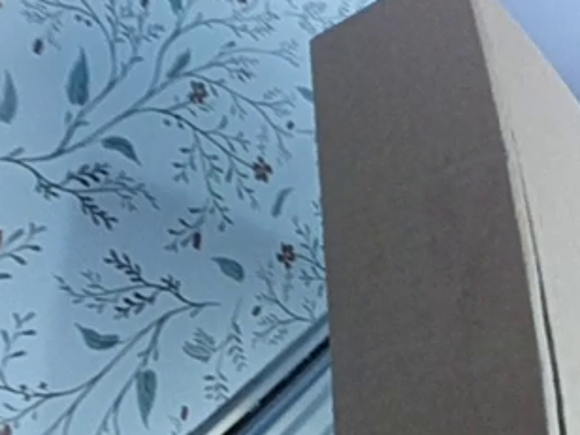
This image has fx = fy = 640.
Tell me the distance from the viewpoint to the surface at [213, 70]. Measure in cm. 40.5 cm
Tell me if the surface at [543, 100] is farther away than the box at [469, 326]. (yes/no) yes
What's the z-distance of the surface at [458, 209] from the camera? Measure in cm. 15.8 cm
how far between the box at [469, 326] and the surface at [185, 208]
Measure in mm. 258 mm
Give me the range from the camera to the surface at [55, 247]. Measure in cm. 30.8 cm
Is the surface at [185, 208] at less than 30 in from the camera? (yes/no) yes
